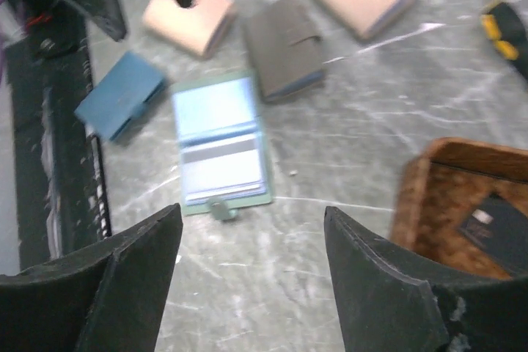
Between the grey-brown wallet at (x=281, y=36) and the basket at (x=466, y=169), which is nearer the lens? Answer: The basket
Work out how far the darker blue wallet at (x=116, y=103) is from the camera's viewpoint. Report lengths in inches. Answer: About 15.2 in
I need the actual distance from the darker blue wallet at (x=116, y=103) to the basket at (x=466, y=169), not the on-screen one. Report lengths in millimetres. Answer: About 397 mm
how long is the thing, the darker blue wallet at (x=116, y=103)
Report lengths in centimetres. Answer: About 10.3 cm
